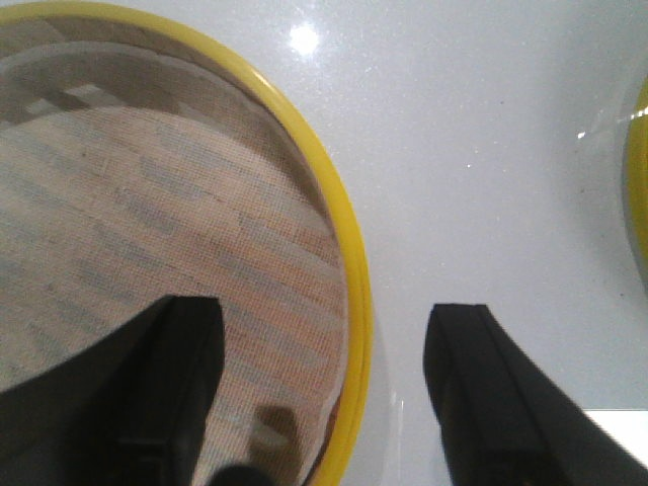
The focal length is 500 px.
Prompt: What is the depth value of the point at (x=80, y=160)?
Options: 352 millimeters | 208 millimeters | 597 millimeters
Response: 208 millimeters

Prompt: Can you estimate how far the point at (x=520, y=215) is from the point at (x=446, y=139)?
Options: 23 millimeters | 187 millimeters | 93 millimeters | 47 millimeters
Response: 47 millimeters

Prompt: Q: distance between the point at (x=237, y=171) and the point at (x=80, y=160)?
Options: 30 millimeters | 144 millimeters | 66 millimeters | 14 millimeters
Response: 66 millimeters

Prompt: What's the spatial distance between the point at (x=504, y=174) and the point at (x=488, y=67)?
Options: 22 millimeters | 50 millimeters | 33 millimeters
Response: 50 millimeters

